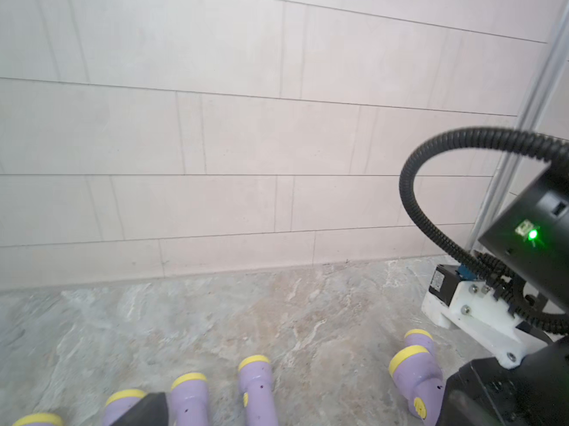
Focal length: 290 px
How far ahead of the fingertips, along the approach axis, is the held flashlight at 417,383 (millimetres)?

Still 167 millimetres.

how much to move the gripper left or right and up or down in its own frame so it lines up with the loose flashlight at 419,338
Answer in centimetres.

You'd move 16.3 centimetres right and 21.9 centimetres down.

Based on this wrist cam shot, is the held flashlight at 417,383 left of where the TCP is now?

no

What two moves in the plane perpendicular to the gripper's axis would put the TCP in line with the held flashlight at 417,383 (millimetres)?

Go 131 millimetres right and 205 millimetres down.

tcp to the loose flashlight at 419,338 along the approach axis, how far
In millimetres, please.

Around 246 millimetres to go.

